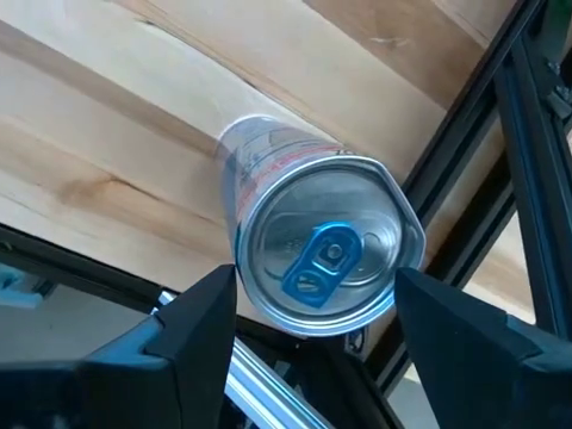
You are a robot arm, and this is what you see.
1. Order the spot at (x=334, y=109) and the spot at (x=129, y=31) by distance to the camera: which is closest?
The spot at (x=129, y=31)
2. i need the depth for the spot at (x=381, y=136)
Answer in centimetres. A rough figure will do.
24 centimeters
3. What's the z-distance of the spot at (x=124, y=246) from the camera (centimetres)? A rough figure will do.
22 centimeters
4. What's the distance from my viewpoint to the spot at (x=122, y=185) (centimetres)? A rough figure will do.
21 centimeters
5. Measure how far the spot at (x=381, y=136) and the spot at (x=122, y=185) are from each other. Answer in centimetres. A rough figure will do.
16 centimeters
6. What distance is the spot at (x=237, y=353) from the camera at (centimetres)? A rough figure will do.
22 centimeters
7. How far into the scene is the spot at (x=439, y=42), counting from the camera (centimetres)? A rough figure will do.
23 centimeters
